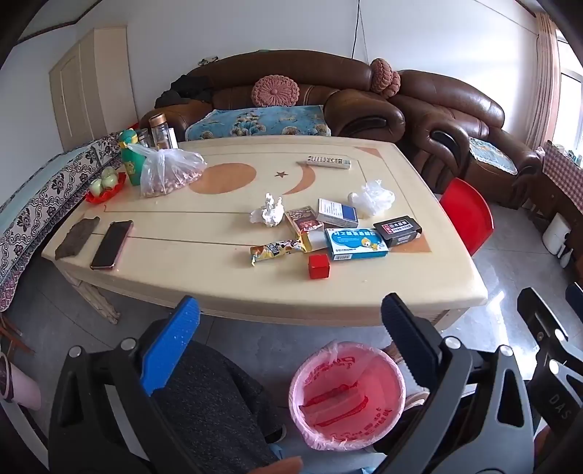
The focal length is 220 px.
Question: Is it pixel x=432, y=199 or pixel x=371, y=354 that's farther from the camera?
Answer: pixel x=432, y=199

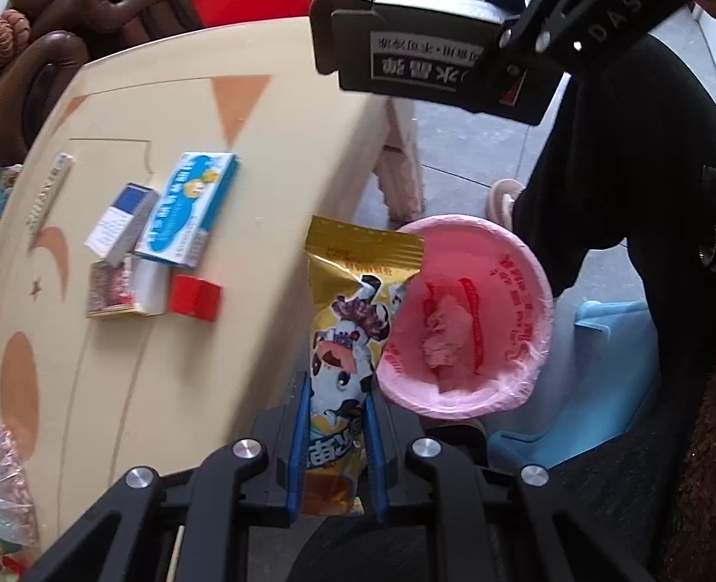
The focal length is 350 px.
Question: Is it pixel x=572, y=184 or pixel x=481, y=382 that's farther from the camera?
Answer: pixel x=481, y=382

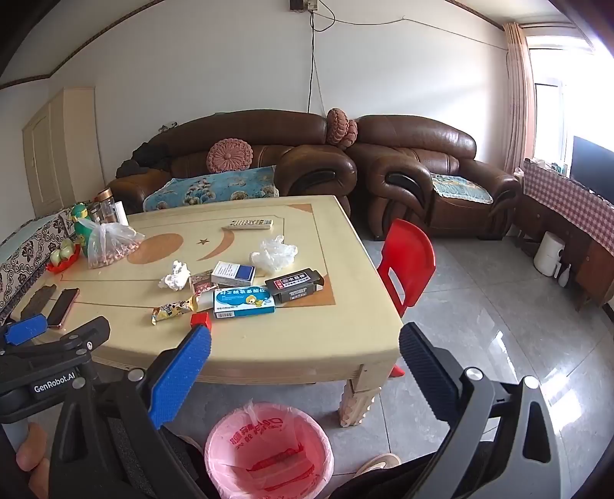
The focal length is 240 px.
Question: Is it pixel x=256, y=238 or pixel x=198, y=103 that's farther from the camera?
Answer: pixel x=198, y=103

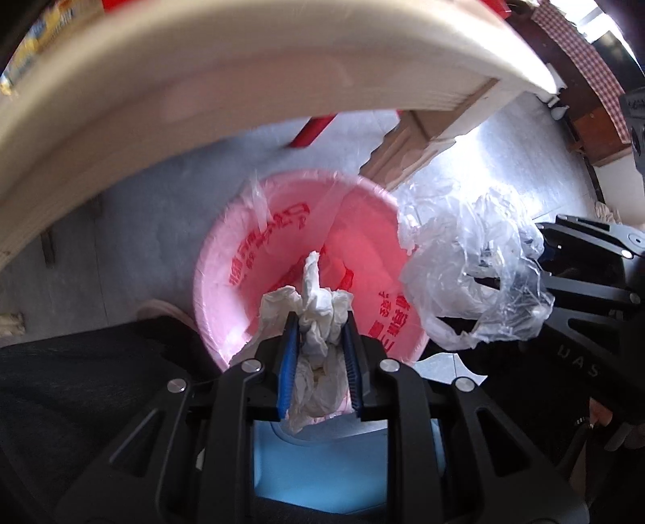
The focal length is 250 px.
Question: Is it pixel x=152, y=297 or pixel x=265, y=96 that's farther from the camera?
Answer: pixel x=152, y=297

